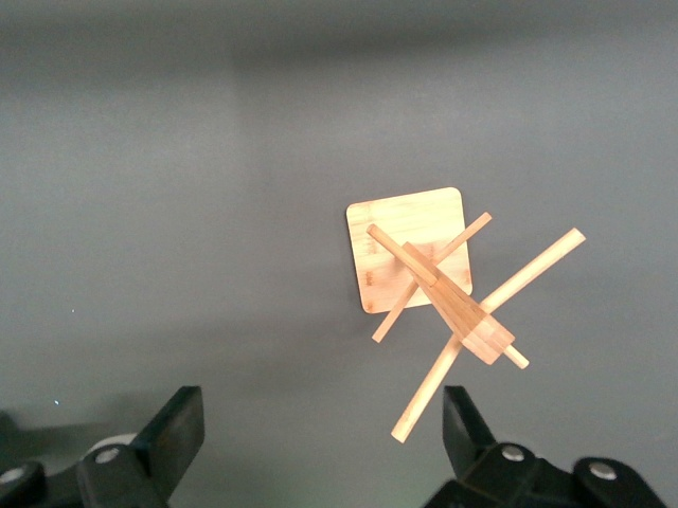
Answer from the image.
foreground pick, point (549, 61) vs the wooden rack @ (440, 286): the wooden rack @ (440, 286)
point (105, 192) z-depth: 57.7 centimeters
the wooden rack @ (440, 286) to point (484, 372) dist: 33.8 centimeters
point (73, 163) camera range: 57.0 centimeters
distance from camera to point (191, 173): 57.3 centimeters
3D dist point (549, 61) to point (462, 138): 15.3 centimeters
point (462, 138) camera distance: 56.7 centimeters
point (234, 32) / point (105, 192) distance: 28.5 centimeters
